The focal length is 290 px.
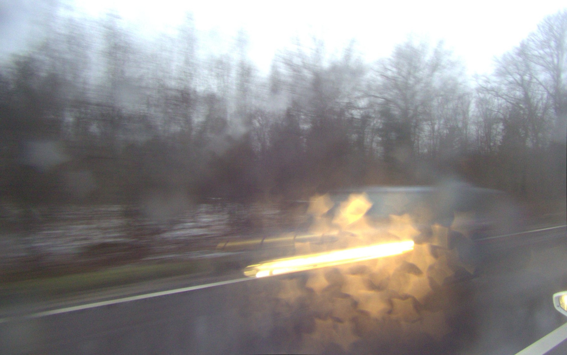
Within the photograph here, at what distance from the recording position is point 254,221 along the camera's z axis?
11.3 m

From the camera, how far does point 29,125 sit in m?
8.71

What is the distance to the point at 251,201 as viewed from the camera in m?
11.8

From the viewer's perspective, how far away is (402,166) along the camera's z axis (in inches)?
723

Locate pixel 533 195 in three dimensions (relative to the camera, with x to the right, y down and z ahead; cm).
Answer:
(2203, 131, 2589)

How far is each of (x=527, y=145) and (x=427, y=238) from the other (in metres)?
31.2

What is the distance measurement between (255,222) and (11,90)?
8428 mm

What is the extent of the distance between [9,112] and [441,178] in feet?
67.8

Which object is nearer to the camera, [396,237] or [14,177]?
[396,237]

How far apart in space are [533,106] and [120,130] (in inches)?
1302

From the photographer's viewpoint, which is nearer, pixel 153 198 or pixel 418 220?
pixel 418 220

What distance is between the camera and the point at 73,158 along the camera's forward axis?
9.07 meters

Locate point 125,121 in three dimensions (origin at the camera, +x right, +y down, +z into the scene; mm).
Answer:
(-4831, -1679, 8761)

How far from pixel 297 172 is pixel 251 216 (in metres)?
3.11

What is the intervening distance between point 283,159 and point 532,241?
9583 mm

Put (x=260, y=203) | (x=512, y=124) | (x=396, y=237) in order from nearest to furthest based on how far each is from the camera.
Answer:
(x=396, y=237) → (x=260, y=203) → (x=512, y=124)

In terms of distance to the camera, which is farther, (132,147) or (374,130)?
(374,130)

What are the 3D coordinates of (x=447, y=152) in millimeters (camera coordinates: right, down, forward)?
(12349, -2001, 22232)

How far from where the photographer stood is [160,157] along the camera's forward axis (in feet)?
31.1

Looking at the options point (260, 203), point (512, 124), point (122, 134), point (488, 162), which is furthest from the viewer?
point (512, 124)

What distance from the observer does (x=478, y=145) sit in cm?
2588

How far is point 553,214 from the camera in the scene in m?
14.2

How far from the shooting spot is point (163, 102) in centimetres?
980
